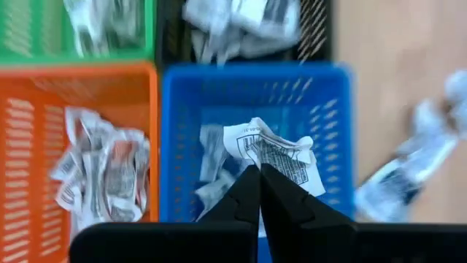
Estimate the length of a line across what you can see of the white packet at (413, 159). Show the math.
True span ≈ 9.9 cm
Edges: (372, 218), (443, 119)
Span in pixels = √((443 − 372)² + (218 − 119)²) = 122 px
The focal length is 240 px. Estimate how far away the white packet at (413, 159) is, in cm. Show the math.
Distance = focal length × true span / span in pixels = 240 × 9.9 / 122 = 19.5 cm
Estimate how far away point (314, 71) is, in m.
0.142
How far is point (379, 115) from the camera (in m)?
0.193
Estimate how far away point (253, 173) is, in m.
0.092
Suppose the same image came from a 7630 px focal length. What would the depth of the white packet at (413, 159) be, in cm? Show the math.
Distance = focal length × true span / span in pixels = 7630 × 9.9 / 122 = 619.2 cm
